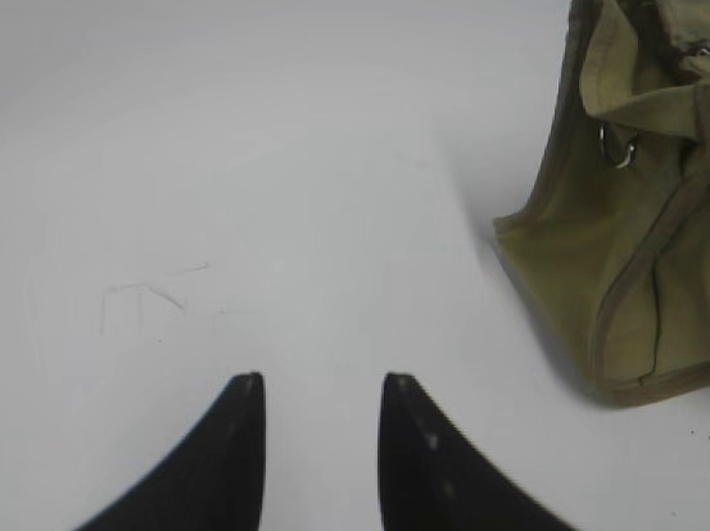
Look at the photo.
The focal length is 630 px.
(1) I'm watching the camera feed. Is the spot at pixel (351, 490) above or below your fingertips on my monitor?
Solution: below
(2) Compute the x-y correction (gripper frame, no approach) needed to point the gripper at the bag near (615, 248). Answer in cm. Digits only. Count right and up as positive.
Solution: 14.8, -3.5
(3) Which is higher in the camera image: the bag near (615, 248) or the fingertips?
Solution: the bag near (615, 248)
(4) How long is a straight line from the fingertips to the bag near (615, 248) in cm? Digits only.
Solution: 24.8
